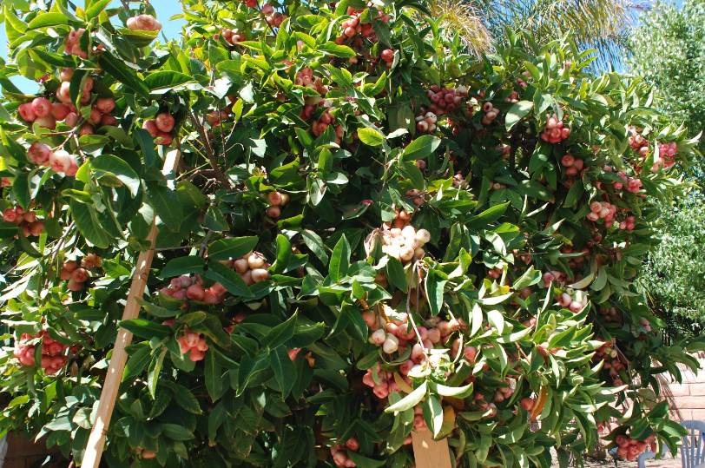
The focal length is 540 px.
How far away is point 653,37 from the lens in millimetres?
7078

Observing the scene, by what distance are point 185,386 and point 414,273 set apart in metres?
0.72

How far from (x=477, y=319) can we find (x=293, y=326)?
445 mm

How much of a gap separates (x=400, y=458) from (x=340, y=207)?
0.76m

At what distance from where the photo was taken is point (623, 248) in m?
2.02

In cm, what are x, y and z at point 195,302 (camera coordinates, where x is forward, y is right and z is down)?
(127, -37, 16)

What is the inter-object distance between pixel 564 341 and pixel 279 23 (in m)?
1.54

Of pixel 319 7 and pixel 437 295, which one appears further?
pixel 319 7

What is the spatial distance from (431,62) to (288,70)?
0.71 m

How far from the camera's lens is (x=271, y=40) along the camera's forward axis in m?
2.02

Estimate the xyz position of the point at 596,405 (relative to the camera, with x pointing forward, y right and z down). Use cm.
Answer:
(140, 63, 44)

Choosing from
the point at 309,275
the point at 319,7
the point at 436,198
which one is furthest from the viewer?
the point at 319,7

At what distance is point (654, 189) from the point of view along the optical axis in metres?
2.08

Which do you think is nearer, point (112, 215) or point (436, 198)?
point (112, 215)

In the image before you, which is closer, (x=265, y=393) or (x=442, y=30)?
(x=265, y=393)

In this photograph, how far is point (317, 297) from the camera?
1.34m

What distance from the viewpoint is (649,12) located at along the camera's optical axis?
23.7 ft

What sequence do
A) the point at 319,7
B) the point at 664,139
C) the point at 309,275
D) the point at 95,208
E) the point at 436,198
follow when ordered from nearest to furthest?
the point at 95,208
the point at 309,275
the point at 436,198
the point at 319,7
the point at 664,139

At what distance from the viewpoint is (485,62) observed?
6.93 feet

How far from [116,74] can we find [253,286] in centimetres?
56

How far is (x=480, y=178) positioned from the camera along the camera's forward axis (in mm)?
2059

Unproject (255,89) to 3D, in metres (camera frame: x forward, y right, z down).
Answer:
(1.63, -0.29, -0.43)

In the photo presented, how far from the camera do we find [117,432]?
1399 millimetres
